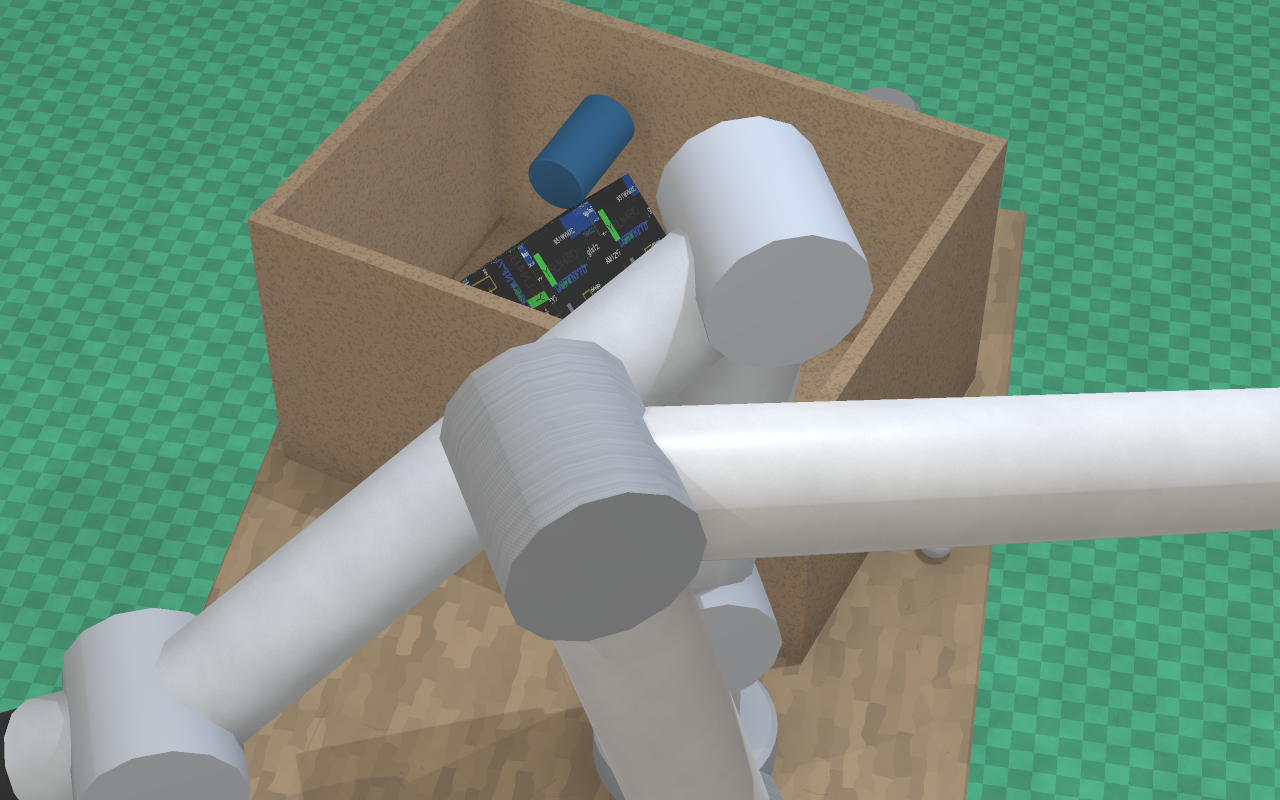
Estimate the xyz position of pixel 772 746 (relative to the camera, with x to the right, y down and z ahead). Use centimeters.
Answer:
(8.1, 21.2, 146.4)

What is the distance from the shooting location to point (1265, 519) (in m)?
1.121

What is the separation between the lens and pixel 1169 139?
10.086ft

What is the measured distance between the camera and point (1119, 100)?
313.1 cm

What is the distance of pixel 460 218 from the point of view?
70.23 inches

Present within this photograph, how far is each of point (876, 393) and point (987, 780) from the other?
0.972 meters

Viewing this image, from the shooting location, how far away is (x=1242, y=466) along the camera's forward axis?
1099mm

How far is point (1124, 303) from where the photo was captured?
285.5 centimetres

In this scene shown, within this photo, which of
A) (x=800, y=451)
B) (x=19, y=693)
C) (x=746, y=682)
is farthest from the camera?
(x=19, y=693)

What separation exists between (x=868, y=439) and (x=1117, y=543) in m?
1.611

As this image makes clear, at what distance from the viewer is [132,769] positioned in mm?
1176

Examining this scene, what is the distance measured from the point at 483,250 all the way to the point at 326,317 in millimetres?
297

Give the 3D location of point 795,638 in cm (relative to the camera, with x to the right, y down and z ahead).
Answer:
(10.0, 15.3, 153.4)

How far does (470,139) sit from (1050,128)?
4.909 feet

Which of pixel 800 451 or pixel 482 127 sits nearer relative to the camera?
pixel 800 451

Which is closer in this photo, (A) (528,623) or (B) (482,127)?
(A) (528,623)

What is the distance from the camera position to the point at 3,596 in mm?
2533
